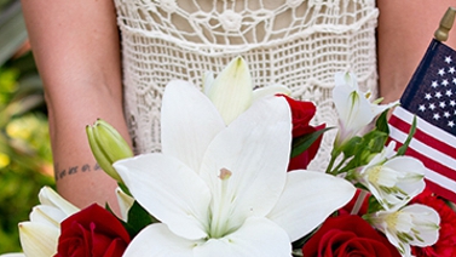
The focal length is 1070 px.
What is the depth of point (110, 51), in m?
0.907
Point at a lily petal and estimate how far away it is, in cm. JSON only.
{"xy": [249, 161], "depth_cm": 63.3}
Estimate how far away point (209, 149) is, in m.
0.634
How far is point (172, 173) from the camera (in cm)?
62.2
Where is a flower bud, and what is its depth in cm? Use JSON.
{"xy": [108, 147], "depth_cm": 65.9}
